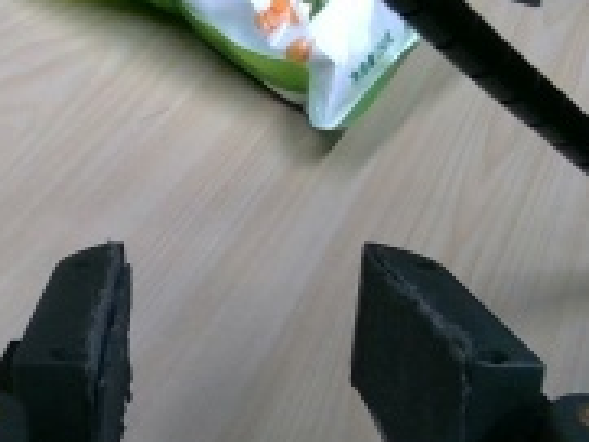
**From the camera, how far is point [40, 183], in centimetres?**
Close to 23.8 centimetres.

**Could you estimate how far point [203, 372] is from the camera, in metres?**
Looks like 0.197 metres.

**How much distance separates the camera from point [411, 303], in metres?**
Point [411, 303] sits about 0.091 metres away.

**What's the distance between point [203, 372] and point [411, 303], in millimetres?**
Straight line: 118 millimetres.

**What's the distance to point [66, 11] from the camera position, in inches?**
It's roughly 12.8 inches from the lens.

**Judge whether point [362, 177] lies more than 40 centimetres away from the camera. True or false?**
false

